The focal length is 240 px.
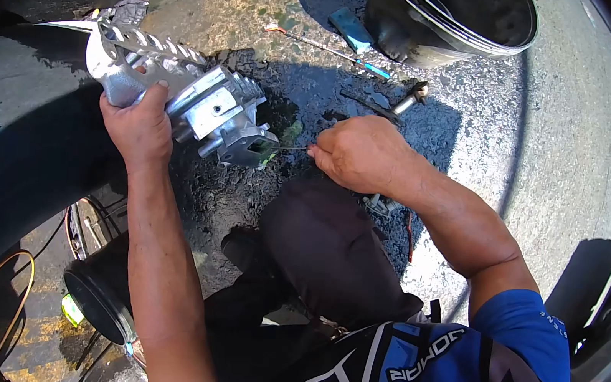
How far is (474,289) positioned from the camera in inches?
8.79

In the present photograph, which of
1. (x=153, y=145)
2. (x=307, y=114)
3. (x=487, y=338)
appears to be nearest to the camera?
(x=487, y=338)

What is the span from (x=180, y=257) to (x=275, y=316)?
779 mm

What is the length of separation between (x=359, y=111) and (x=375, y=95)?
65mm

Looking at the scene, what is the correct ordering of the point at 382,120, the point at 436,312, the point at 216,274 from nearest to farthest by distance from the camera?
the point at 382,120, the point at 436,312, the point at 216,274

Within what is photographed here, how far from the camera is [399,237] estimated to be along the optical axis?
66.1cm

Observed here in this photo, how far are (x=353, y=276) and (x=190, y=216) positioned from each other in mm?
575

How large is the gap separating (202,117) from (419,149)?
0.539 metres

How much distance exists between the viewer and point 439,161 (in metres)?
0.582

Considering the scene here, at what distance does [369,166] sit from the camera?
0.791 feet

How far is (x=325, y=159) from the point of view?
0.280 metres

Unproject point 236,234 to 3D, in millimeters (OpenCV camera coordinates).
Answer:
(-198, 123, 652)

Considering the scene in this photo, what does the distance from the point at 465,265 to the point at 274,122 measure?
1.727 ft

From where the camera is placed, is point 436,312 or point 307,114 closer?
point 436,312

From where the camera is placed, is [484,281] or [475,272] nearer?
[484,281]

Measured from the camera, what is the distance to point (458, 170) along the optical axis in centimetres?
58.3

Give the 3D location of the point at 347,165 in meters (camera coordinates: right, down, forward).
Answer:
(0.045, -0.028, 0.251)

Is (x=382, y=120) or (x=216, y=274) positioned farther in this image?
(x=216, y=274)

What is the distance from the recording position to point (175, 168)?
2.111ft

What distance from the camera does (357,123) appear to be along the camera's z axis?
252mm

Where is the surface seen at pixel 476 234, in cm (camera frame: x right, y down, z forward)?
(20.2, 4.6, 22.1)

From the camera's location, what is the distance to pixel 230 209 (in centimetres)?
67.7

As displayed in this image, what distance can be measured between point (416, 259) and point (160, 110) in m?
0.759
